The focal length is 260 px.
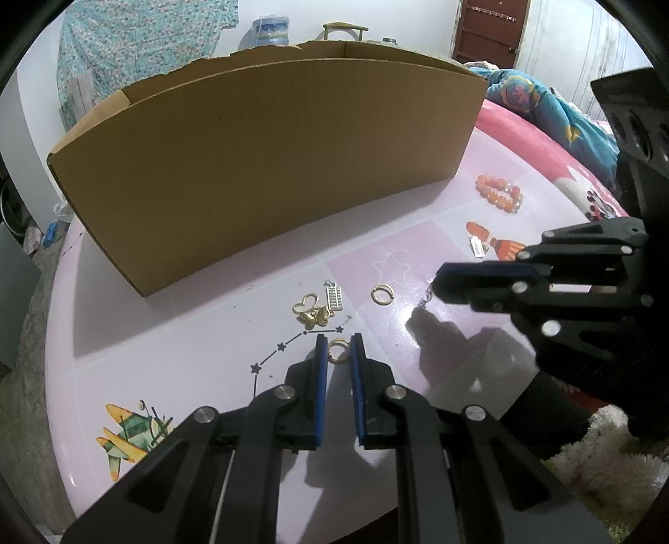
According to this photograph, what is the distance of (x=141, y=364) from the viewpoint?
112 mm

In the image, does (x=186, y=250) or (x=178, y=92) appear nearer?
(x=178, y=92)

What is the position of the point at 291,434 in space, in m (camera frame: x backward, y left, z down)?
(-0.065, 0.013, 0.045)

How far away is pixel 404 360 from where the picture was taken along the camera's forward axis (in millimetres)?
127

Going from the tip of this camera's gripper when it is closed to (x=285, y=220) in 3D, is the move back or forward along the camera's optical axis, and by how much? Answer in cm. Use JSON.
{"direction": "forward", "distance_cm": 2.9}

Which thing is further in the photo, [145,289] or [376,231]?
[376,231]

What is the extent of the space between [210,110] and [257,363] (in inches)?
4.71

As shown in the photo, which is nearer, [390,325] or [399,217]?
[390,325]

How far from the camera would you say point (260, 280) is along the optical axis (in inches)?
5.85

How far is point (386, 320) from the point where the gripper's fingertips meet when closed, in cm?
3.3

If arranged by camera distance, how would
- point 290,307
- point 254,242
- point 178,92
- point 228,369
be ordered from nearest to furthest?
point 178,92, point 228,369, point 290,307, point 254,242

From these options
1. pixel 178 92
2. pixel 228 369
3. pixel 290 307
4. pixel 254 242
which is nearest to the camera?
pixel 178 92

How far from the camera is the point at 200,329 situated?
128 mm

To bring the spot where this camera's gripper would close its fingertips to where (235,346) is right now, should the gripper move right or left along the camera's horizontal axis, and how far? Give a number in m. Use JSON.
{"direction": "left", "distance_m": 0.052}

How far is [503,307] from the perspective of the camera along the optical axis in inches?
3.55

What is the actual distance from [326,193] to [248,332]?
98 mm

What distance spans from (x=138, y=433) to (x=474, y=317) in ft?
0.683

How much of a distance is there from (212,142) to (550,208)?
32.7 centimetres

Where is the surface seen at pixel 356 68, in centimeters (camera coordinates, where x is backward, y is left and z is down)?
(-9.3, -1.0, -10.4)

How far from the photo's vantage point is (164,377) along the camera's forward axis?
0.361 ft

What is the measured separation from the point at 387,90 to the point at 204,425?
6.78 inches

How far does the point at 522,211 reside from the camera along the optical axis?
209 mm

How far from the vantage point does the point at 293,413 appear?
73mm

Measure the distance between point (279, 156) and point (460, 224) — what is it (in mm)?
150

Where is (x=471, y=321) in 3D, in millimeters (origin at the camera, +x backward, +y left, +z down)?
(-141, -84, 24)

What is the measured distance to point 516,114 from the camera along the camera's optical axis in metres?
0.428

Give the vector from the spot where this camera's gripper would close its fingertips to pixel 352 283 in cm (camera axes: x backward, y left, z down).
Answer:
(-2.1, -1.1, -3.4)
